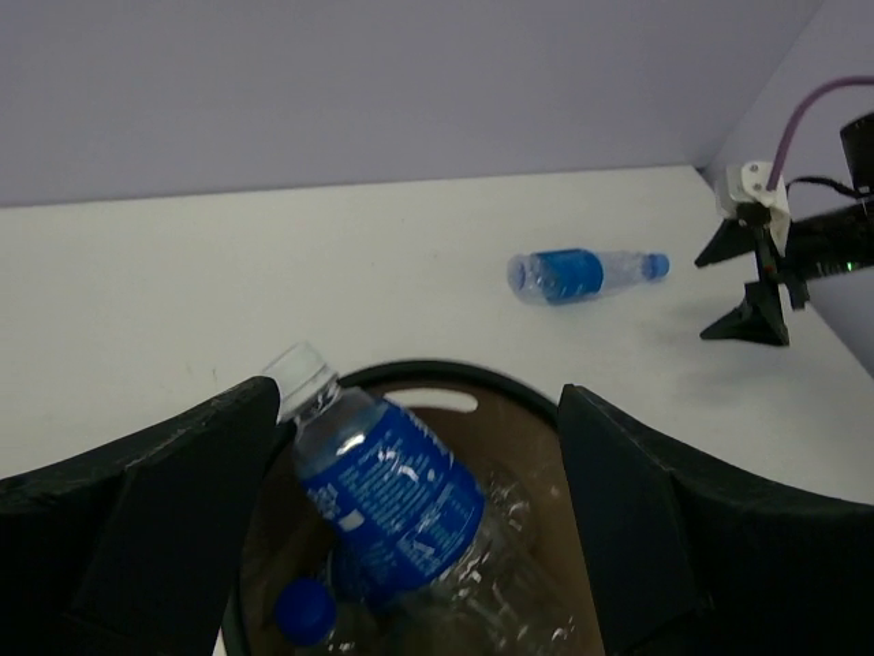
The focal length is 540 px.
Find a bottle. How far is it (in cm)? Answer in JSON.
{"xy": [551, 276], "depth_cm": 64.5}
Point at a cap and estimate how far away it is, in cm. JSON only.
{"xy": [298, 369], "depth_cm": 23.4}
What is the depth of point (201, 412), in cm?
11.4
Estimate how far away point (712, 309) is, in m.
0.720
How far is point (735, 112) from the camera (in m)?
0.852
